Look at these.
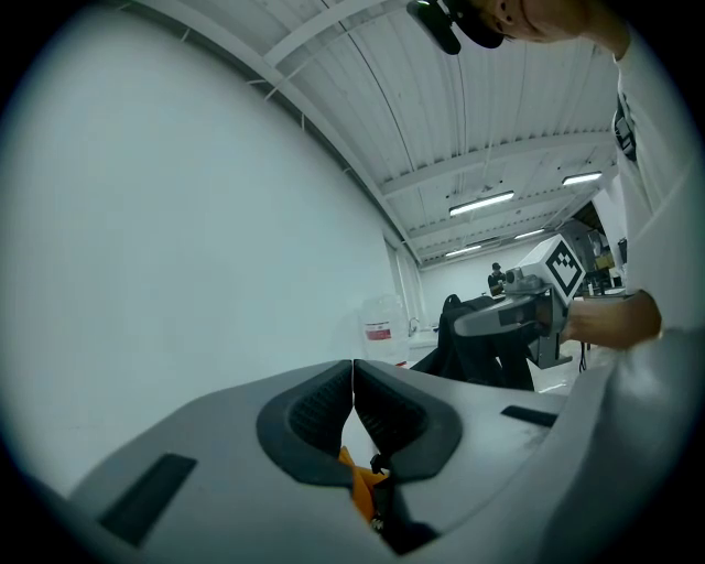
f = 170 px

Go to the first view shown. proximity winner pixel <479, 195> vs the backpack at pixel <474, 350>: The backpack at pixel <474, 350>.
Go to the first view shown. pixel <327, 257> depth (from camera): 3.6 feet.
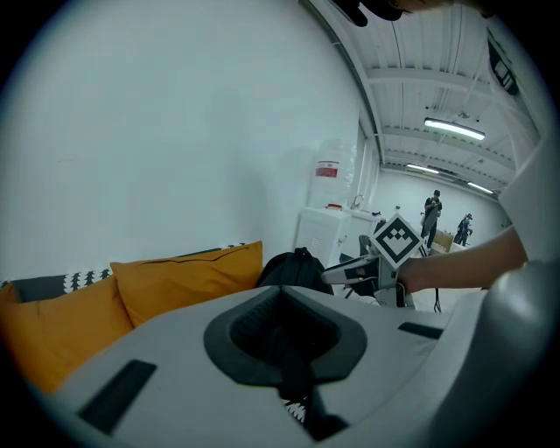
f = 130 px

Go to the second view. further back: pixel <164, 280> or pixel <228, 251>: Pixel <228, 251>.
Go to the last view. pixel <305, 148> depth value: 2.9 feet.
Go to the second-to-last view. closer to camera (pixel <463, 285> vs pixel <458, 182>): Pixel <458, 182>.
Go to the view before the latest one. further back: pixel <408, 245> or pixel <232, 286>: Pixel <408, 245>.
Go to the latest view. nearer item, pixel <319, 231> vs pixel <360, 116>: Pixel <319, 231>.
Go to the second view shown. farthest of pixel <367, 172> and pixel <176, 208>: Pixel <367, 172>.
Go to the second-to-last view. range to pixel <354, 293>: 4.2 feet.
